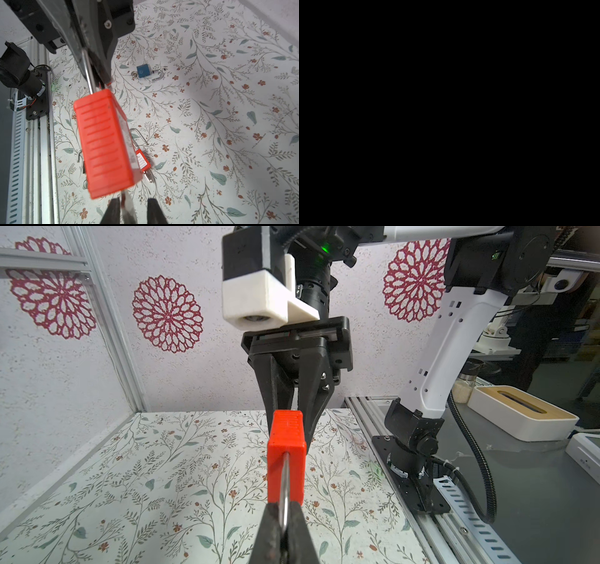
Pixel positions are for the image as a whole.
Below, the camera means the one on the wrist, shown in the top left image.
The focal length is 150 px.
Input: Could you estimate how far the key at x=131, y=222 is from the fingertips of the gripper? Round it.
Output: 2 centimetres
